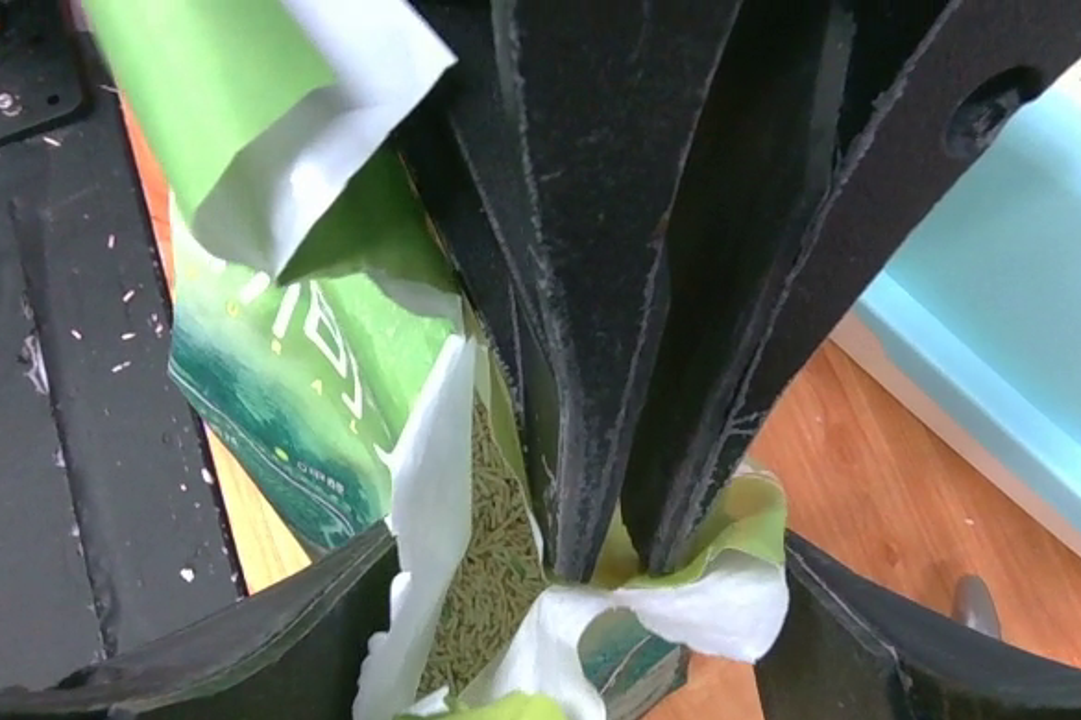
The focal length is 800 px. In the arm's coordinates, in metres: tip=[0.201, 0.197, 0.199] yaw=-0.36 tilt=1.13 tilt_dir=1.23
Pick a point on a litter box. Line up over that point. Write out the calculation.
Litter box: pixel (1080, 324)
Where the gripper would land: (559, 534)
Gap right in the picture ≈ 0.135 m
Gap up in the picture ≈ 0.062 m
Picture right, in the arm's axes = (cos(yaw), sin(yaw)) = (cos(-0.36), sin(-0.36)) = (0.936, -0.352)
Picture up, in the arm's axes = (-sin(yaw), cos(yaw)) = (0.352, 0.936)
Move = gap right * picture right + gap up * picture up = 0.135 * (0.936, -0.352) + 0.062 * (0.352, 0.936) = (0.148, 0.011) m
New position = tip + move = (0.201, 0.197) + (0.148, 0.011) = (0.349, 0.208) m
Distance to move = sqrt(0.148^2 + 0.011^2) = 0.148 m
Lined up already (within 0.02 m)? 0.148 >= 0.02, so no
